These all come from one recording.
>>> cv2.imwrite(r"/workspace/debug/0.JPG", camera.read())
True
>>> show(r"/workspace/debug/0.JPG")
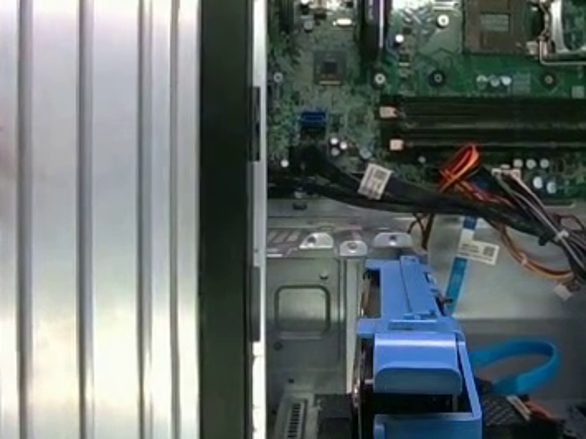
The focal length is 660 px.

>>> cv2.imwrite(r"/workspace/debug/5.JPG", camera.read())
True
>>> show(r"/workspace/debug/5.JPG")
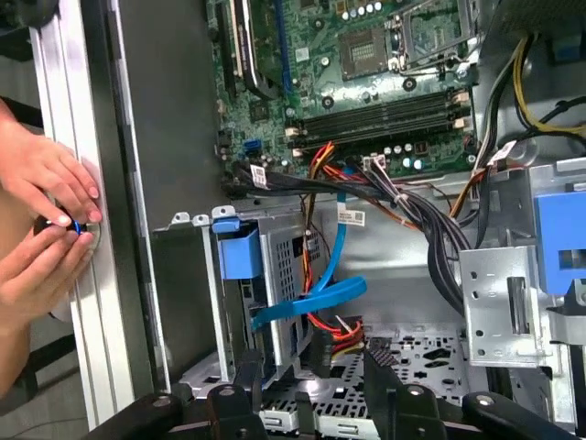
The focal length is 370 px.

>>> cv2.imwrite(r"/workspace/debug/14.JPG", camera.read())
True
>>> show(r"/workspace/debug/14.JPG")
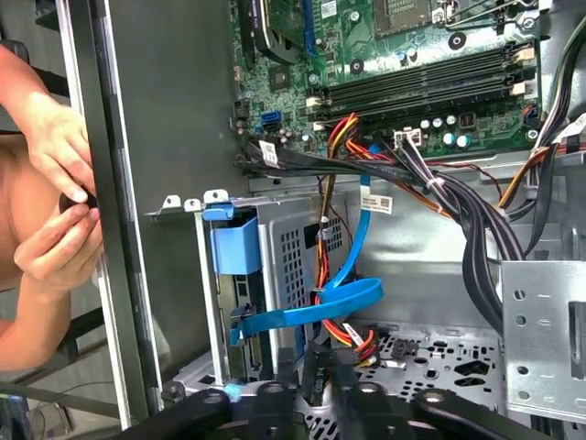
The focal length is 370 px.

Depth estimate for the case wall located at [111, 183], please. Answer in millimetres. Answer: 217mm.
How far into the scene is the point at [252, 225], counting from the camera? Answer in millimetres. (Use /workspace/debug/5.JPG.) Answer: 245mm.
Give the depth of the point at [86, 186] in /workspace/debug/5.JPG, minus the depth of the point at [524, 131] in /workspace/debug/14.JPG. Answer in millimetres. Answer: 214mm.
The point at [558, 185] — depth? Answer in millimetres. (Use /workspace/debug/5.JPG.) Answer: 166mm.
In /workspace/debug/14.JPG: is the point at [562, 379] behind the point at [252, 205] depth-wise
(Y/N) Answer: N.
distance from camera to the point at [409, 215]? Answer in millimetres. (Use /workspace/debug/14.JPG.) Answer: 307mm.
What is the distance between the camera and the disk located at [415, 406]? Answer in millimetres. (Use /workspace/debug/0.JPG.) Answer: 129mm.
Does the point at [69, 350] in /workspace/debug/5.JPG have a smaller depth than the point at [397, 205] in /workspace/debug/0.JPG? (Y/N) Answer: N.
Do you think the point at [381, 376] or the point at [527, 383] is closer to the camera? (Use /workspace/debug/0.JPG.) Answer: The point at [381, 376].
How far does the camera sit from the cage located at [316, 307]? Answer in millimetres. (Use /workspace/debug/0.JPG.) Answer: 448mm.
